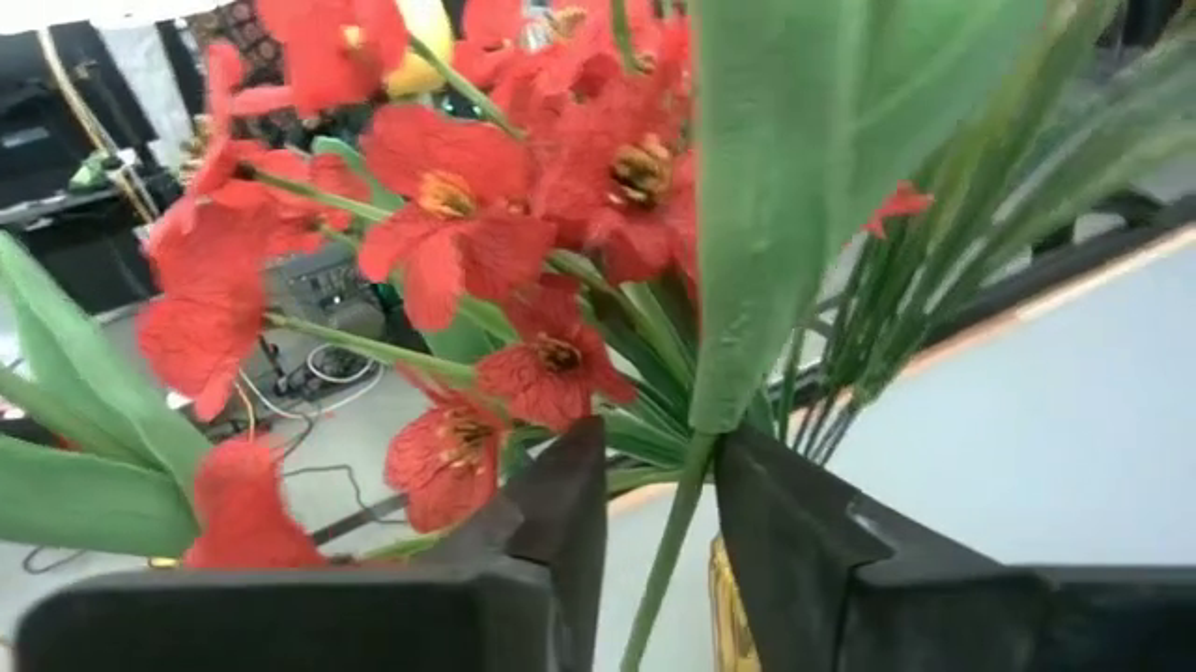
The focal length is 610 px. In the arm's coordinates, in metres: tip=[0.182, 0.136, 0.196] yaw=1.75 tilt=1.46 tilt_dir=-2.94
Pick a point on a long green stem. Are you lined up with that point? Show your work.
Long green stem: at (703, 439)
Going straight down, the gripper lands at: (660, 447)
Gap right in the picture: about 0.008 m
Gap up in the picture: about -0.008 m
Picture right, in the arm's axes = (cos(yaw), sin(yaw)) = (cos(1.75), sin(1.75)) = (-0.178, 0.984)
Picture up, in the arm's axes = (-sin(yaw), cos(yaw)) = (-0.984, -0.178)
Move = gap right * picture right + gap up * picture up = 0.008 * (-0.178, 0.984) + (-0.008) * (-0.984, -0.178) = (0.006, 0.009) m
Goal = tip + move = (0.182, 0.136) + (0.006, 0.009) = (0.188, 0.145) m
Distance to move = sqrt(0.006^2 + 0.009^2) = 0.011 m
Lined up (within 0.02 m)? 0.011 < 0.02, so yes
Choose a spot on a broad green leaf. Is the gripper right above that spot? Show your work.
Broad green leaf: at (88, 503)
Going straight down, the gripper lands at: (660, 447)
Gap right in the picture: about -0.106 m
Gap up in the picture: about -0.003 m
Picture right, in the arm's axes = (cos(yaw), sin(yaw)) = (cos(1.75), sin(1.75)) = (-0.178, 0.984)
Picture up, in the arm's axes = (-sin(yaw), cos(yaw)) = (-0.984, -0.178)
Move = gap right * picture right + gap up * picture up = -0.106 * (-0.178, 0.984) + (-0.003) * (-0.984, -0.178) = (0.022, -0.104) m
Goal = tip + move = (0.182, 0.136) + (0.022, -0.104) = (0.204, 0.032) m
Distance to move = sqrt(0.022^2 + (-0.104)^2) = 0.106 m
Lined up (within 0.02 m)? 0.106 >= 0.02, so no
